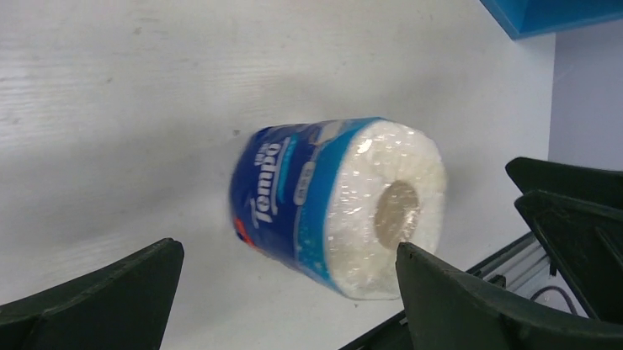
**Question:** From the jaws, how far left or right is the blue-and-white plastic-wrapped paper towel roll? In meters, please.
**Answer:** 0.023 m to the right

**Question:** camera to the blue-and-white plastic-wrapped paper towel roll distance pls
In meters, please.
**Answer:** 0.179 m

